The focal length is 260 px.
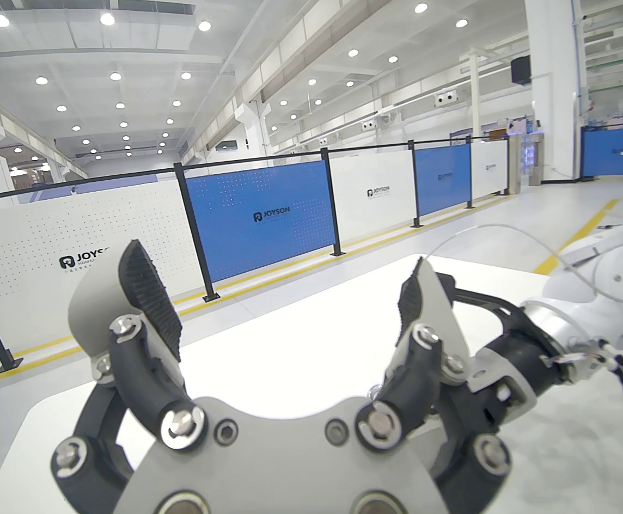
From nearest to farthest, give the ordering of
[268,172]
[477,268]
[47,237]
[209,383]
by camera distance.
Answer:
[209,383], [477,268], [47,237], [268,172]

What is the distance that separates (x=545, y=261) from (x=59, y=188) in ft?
12.060

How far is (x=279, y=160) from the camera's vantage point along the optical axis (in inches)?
101.49

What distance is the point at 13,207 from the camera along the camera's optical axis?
4.599 ft

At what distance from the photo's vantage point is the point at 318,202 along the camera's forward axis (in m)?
2.755

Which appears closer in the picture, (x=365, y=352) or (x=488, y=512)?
(x=488, y=512)

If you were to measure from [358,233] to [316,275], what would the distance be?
1008 mm

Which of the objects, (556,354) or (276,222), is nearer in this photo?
(556,354)

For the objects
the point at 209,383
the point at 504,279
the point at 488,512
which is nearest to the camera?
the point at 488,512

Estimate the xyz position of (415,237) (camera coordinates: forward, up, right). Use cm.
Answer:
(315.6, 23.6, 122.3)

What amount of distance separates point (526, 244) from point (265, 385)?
3024 mm

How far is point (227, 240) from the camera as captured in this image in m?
2.264

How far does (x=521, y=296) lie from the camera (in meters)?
0.532

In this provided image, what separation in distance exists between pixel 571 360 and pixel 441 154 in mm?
4240

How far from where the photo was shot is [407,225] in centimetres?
371.5

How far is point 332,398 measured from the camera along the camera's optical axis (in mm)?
357

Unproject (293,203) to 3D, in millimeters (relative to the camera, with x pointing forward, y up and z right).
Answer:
(2582, 534, -183)

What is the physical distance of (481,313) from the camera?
1.631 feet

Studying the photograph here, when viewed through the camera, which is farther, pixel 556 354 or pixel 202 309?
pixel 202 309

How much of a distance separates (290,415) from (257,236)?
2171 millimetres

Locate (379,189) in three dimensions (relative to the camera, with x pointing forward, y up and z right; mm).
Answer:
(3237, 826, 830)

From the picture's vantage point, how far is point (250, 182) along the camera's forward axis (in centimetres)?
229.3

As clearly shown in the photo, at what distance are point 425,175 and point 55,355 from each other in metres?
4.324
